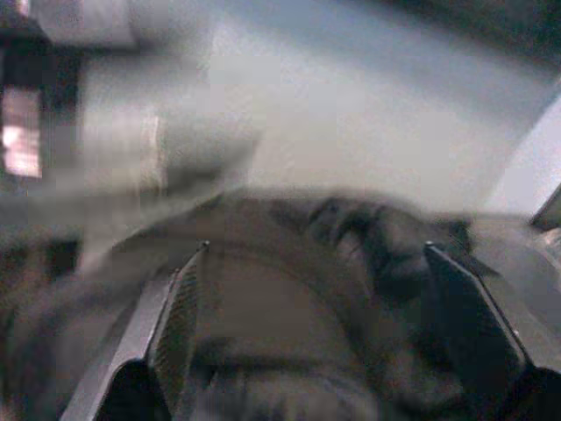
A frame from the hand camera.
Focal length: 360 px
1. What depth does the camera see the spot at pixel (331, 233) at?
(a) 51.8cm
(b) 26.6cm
(b) 26.6cm
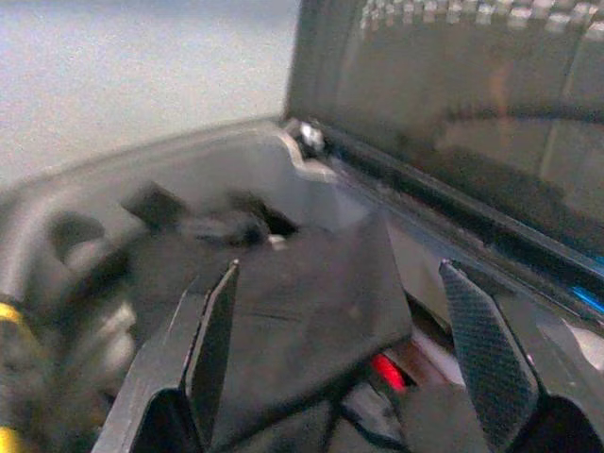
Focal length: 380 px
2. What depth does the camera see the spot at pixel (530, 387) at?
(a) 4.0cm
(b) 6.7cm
(b) 6.7cm
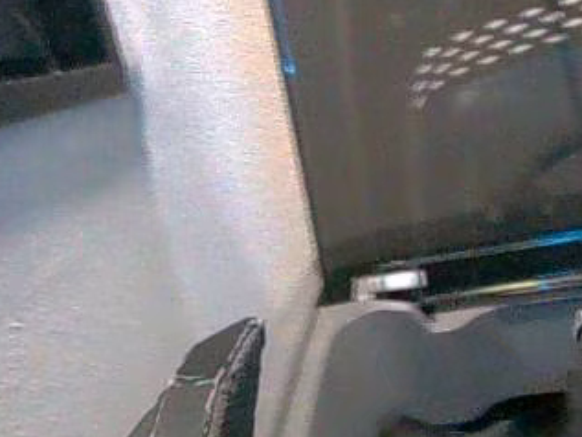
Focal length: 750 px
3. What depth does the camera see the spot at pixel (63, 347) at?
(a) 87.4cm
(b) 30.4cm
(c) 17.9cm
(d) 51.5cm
(d) 51.5cm
